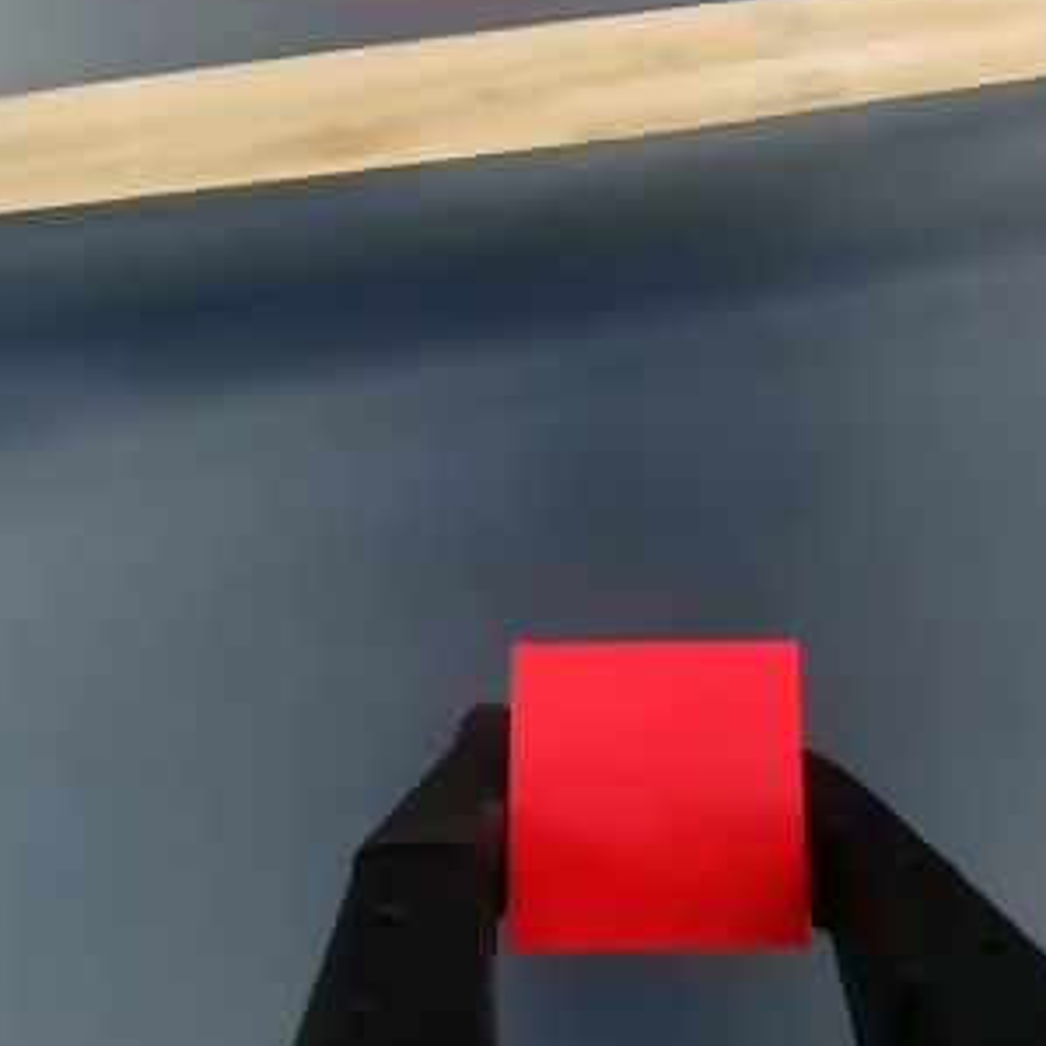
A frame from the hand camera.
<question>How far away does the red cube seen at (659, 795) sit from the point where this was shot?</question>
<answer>~112 millimetres.</answer>
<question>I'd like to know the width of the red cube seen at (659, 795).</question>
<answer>~38 millimetres.</answer>
